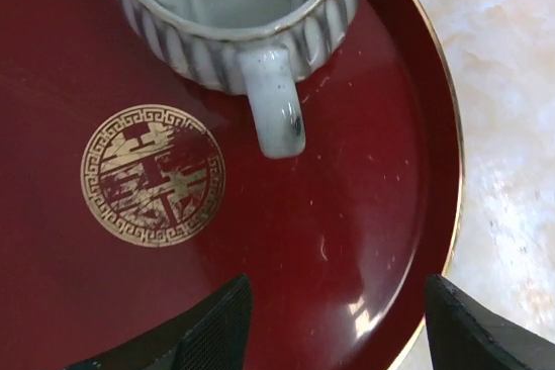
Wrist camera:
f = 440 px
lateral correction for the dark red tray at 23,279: left
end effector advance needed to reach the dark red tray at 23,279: 0.038 m
